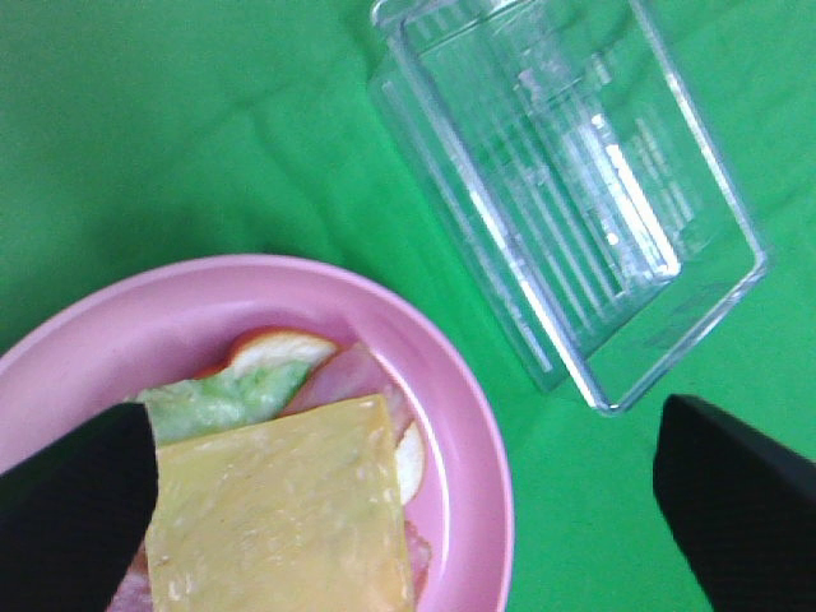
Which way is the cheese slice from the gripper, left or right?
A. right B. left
B. left
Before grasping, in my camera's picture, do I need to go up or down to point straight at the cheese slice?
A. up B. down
B. down
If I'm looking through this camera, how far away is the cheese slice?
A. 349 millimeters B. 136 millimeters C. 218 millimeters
C. 218 millimeters
